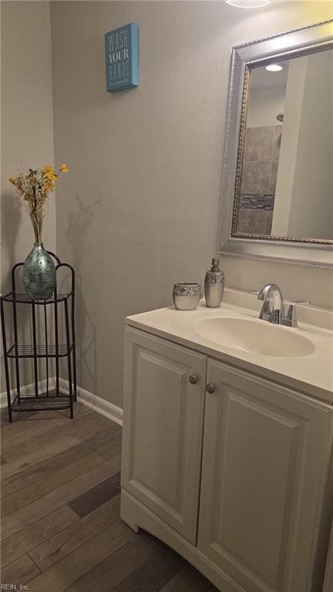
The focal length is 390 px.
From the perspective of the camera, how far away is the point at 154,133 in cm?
177

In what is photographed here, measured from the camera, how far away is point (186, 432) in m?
1.21

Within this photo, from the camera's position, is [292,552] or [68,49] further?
[68,49]

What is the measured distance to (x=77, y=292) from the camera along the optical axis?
7.70ft

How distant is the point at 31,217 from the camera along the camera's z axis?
2020 mm

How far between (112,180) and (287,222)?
993 mm

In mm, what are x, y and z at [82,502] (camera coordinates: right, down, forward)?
(-348, 853, 1609)

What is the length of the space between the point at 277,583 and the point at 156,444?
0.51 meters

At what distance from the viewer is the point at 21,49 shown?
2098mm

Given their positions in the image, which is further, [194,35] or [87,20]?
[87,20]

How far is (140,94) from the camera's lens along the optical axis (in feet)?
5.91

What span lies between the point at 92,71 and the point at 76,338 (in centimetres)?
149

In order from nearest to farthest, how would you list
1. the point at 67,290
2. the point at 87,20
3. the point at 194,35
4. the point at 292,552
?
the point at 292,552
the point at 194,35
the point at 87,20
the point at 67,290

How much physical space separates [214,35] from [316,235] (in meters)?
0.88

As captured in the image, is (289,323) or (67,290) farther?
(67,290)

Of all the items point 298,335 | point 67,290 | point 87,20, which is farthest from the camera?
point 67,290

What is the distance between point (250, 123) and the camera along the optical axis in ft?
4.70

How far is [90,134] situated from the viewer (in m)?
2.07

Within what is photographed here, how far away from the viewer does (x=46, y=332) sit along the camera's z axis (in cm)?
233

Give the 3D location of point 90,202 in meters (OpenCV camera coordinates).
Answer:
(-0.42, -0.51, 2.14)

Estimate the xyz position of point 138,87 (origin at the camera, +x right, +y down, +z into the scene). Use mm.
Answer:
(-131, -966, 1809)

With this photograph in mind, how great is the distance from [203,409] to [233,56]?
1.26 m

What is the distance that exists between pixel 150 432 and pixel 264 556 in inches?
19.3
